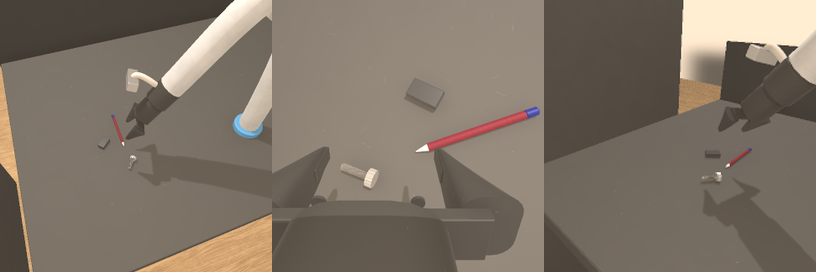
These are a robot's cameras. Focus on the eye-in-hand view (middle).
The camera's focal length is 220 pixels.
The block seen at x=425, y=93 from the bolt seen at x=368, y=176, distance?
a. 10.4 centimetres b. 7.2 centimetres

a.

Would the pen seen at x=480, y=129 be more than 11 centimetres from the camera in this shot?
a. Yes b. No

a.

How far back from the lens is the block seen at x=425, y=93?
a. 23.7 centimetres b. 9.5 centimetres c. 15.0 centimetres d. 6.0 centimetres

a.

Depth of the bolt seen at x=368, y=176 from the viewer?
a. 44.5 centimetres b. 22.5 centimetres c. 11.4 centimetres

b.

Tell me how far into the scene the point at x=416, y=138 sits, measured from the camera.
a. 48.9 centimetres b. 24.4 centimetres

b.

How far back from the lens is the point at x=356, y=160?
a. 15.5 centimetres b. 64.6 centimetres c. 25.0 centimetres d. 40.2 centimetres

c.

